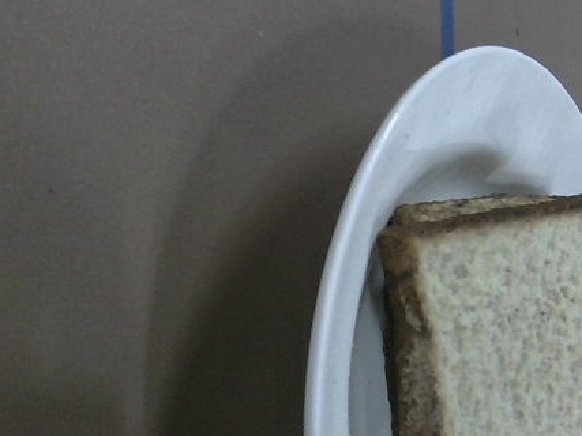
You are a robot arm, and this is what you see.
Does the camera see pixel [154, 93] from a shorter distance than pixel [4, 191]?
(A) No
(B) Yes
(A) No
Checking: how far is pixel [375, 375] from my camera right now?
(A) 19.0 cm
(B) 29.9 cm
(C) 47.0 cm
(A) 19.0 cm
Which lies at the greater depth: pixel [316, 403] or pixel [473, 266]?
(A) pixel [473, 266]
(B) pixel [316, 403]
(A) pixel [473, 266]
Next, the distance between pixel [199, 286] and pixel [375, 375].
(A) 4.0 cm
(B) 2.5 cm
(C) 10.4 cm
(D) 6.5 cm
(D) 6.5 cm
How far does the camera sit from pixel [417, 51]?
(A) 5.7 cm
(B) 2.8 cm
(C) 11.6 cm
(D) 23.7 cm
(D) 23.7 cm
